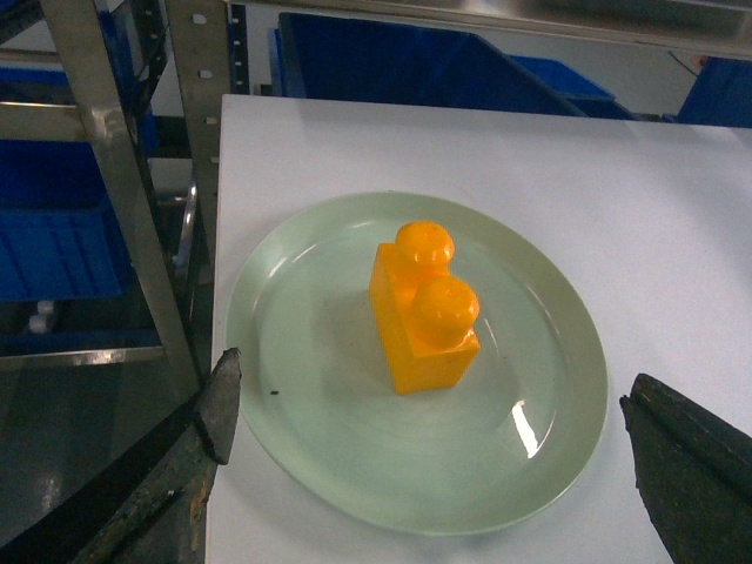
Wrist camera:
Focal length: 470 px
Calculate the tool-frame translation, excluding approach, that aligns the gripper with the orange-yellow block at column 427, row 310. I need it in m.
Go 0.008 m to the right and 0.032 m down.
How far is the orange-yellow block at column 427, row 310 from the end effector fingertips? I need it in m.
Close to 0.090 m.
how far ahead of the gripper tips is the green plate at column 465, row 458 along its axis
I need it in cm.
Something like 6.7 cm.
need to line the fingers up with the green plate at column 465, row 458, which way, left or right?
That's right.
